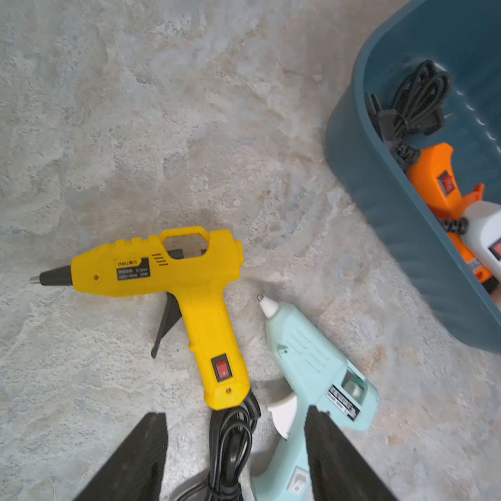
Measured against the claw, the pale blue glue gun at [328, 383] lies right.
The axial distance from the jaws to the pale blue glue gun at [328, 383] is 7 centimetres.
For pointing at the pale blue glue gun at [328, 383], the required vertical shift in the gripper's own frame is down.
